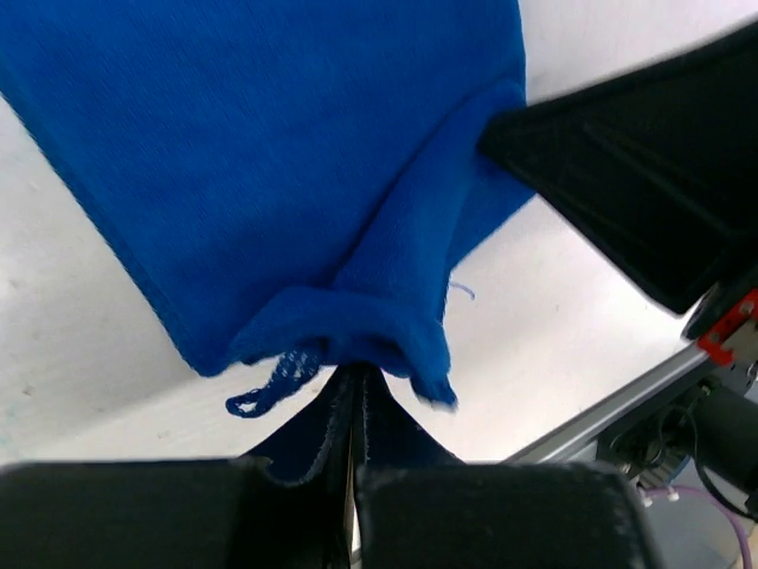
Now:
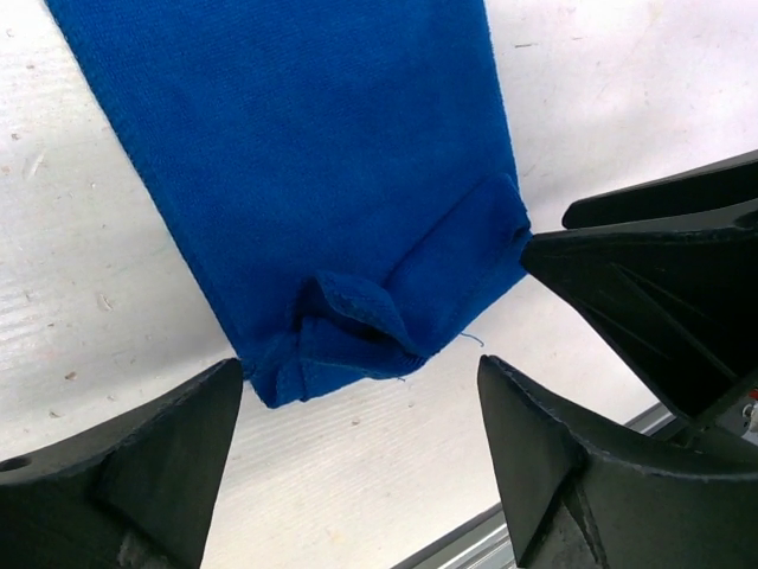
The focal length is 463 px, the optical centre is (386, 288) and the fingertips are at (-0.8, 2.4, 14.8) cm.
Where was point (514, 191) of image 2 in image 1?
[520, 99]
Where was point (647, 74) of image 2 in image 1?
out of view
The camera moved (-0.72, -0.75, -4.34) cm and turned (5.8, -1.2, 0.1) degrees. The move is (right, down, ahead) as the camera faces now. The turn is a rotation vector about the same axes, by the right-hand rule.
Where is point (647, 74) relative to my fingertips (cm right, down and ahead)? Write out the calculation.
Same point in image 1: out of view, so can't triangulate
Depth by eye ≈ 25.2 cm
Right of the camera ≈ 14.4 cm
Down from the camera ≈ -11.8 cm
Offset = (right, down, depth) - fingertips = (14.4, -11.8, 25.2) - (-0.8, 2.4, 14.8) = (15.2, -14.2, 10.4) cm
Between the fingers? no
